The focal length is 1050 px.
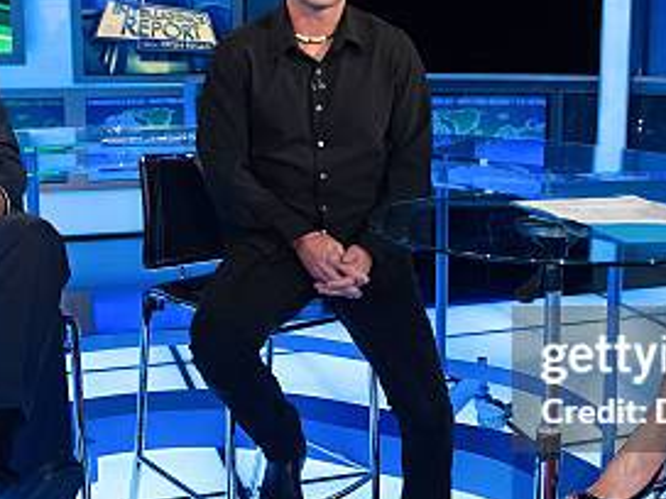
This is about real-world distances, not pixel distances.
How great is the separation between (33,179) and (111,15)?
2743 millimetres

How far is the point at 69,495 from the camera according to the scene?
1884mm

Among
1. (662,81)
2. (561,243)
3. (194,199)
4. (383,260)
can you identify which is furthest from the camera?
(662,81)

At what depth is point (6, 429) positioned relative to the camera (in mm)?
1860

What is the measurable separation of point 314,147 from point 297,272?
27 cm

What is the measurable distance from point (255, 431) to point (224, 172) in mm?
532

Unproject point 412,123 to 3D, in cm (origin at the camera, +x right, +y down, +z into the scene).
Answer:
(17, -27, 224)

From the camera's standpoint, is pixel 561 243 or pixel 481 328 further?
pixel 481 328

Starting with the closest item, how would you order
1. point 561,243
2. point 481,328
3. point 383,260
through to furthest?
point 561,243 < point 383,260 < point 481,328

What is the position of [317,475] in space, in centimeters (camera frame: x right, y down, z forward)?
(-4, 61, 284)

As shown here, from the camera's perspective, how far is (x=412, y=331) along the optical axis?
2.08 metres

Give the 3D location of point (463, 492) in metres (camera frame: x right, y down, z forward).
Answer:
(0.34, 0.62, 2.69)

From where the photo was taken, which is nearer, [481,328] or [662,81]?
[481,328]

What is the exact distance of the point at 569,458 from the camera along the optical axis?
2.50 m

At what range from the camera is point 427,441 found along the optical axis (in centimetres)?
205

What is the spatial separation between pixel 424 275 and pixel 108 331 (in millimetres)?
1607

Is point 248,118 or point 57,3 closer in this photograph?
point 248,118

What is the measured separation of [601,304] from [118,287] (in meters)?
2.16

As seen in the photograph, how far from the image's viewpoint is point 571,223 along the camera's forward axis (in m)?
1.84

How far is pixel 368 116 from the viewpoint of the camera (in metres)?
2.20

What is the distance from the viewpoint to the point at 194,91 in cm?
522

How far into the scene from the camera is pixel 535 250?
1622 mm

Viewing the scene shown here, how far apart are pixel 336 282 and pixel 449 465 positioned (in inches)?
16.6
